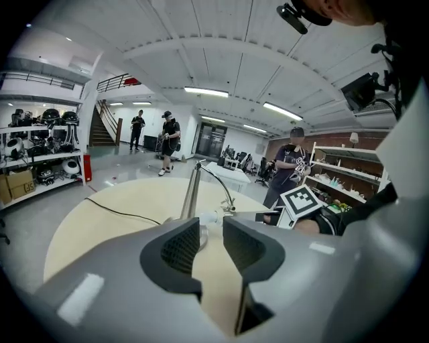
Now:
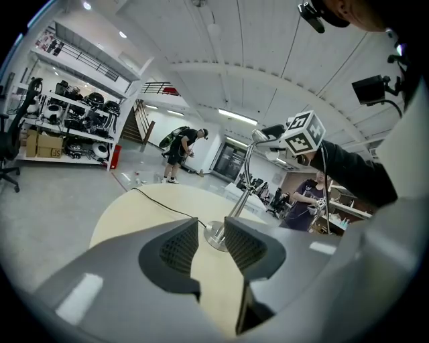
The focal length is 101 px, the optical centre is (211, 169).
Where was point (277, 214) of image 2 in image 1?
[266, 183]
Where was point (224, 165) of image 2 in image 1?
[206, 145]
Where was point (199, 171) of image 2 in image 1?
[181, 158]
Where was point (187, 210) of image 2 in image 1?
[145, 208]
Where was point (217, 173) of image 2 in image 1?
[200, 155]
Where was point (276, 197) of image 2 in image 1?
[262, 166]
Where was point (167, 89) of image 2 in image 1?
[127, 81]
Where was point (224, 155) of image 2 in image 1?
[203, 135]
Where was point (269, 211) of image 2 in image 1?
[258, 181]
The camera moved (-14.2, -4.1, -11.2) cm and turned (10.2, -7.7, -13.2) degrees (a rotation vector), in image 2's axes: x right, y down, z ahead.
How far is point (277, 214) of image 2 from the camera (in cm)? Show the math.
Same point in image 1: (266, 183)
Lens distortion: too large to triangulate
Depth by eye: about 371.1 cm
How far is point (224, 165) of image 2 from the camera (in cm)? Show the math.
Same point in image 1: (206, 145)
Lens distortion: small
Corrected for the turn = (206, 145) rotated by (-10.2, 7.7, 13.2) degrees = (223, 164)
Parallax in x = 223 - 224 = -1 px, too small to triangulate
Depth by eye: about 489.3 cm
